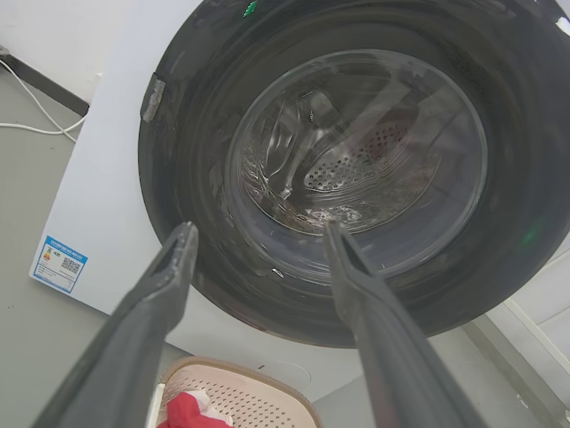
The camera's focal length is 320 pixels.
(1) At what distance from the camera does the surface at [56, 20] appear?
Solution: Roughly 82.8 centimeters
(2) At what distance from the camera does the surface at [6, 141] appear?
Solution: Roughly 73.9 centimeters
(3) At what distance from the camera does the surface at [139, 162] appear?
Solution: Roughly 36.9 centimeters
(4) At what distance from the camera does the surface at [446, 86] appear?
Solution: Roughly 33.6 centimeters
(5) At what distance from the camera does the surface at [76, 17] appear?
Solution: Roughly 82.3 centimeters
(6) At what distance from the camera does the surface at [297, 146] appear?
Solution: Roughly 43.5 centimeters
